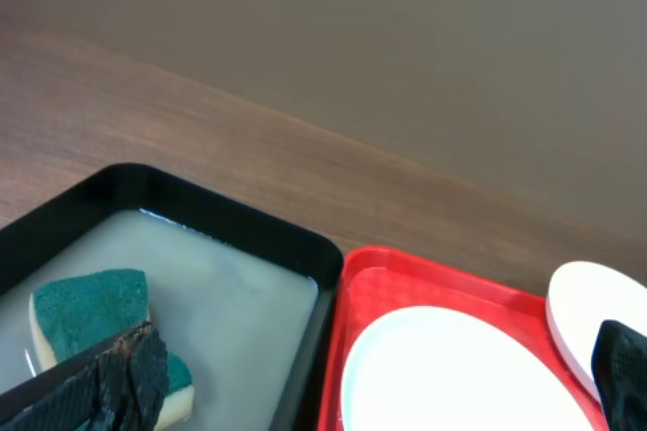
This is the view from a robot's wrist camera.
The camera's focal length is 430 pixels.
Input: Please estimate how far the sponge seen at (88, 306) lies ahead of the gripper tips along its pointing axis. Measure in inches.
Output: 4.0 in from the fingertips.
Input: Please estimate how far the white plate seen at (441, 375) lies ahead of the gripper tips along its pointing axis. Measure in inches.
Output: 6.0 in from the fingertips.
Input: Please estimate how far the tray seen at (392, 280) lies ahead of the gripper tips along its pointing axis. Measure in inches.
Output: 9.5 in from the fingertips.
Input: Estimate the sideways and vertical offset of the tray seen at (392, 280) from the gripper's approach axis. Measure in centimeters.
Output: In the gripper's own frame, pointing the fingers straight at the tray seen at (392, 280) calls for a shift of 1.1 cm to the right and 16.6 cm down.
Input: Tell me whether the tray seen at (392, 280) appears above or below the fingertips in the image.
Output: In the image, the tray seen at (392, 280) is above the fingertips.
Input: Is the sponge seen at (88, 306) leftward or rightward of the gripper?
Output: Should be left.
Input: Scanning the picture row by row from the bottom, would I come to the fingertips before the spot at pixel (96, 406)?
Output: No.
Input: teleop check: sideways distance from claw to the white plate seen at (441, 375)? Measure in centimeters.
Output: Just about 4.5 cm to the right.
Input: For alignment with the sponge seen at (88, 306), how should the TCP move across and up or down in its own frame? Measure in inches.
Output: Aligning the claw with the sponge seen at (88, 306) in the tool frame takes 5.9 in to the left and 3.1 in down.
